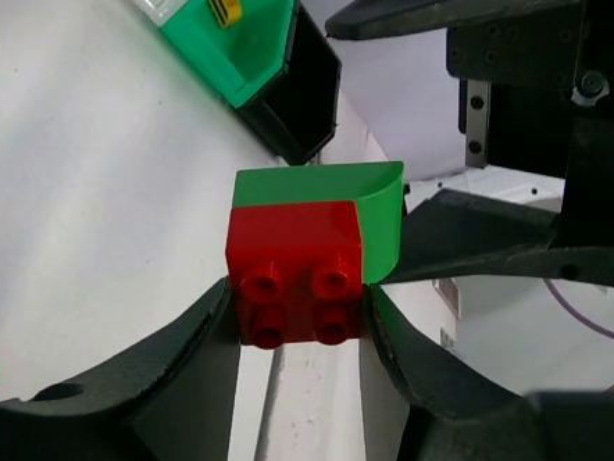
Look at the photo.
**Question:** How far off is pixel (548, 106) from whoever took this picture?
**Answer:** 0.213 meters

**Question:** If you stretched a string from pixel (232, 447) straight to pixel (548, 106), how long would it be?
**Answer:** 0.430 meters

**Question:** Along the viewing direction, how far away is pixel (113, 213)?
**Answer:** 0.458 meters

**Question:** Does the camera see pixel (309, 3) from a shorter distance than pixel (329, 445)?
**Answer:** no

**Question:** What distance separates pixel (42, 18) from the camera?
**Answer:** 0.439 meters

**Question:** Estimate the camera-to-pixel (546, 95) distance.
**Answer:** 0.212 meters

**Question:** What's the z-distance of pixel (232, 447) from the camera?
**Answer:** 0.516 meters

